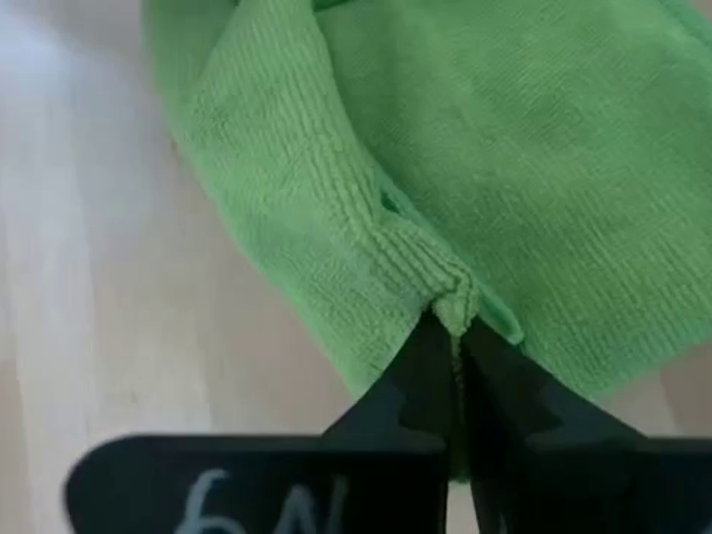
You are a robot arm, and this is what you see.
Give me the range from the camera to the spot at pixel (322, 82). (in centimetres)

13 centimetres

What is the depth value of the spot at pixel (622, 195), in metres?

0.12 metres

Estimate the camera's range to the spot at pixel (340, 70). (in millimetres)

151 millimetres

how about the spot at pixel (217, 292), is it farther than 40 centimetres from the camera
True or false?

false

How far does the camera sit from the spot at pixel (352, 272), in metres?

0.12 metres

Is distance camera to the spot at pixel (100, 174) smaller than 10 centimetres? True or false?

false

